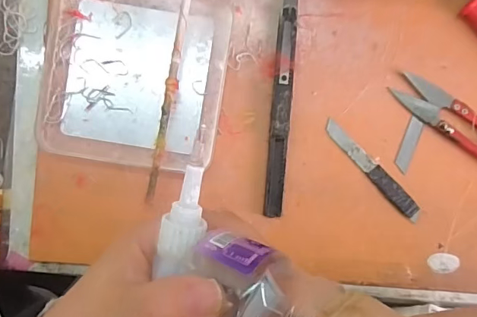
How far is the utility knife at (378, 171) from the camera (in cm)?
26.2
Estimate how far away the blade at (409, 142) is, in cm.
26.3
